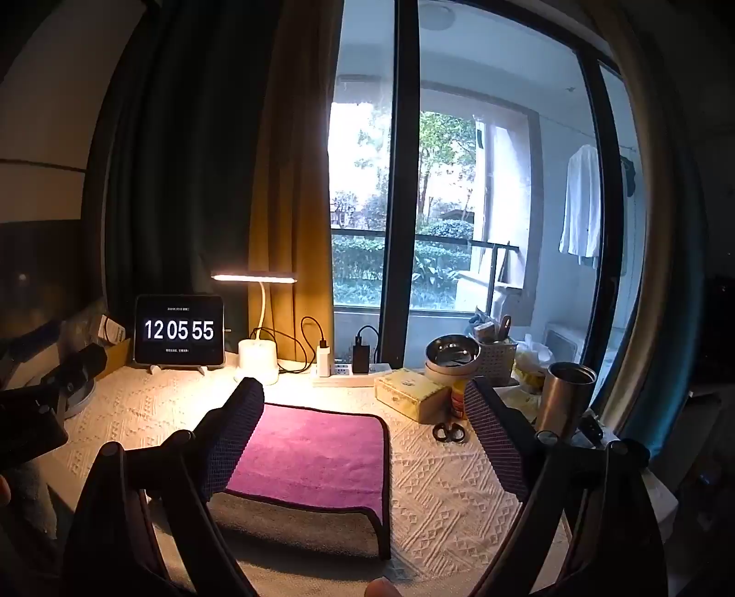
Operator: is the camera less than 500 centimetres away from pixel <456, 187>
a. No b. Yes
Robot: b
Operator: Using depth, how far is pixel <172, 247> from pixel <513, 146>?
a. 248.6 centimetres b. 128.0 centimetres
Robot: a
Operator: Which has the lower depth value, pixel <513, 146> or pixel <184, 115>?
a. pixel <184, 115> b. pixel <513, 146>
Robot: a
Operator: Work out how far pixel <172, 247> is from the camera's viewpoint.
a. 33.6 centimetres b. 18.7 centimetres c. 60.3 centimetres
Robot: c
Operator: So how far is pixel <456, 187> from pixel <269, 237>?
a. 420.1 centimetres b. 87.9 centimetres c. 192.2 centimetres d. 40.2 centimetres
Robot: c
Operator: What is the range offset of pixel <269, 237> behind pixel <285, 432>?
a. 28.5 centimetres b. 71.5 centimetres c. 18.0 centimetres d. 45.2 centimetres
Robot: c
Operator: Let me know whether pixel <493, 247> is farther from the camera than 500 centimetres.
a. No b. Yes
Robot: a
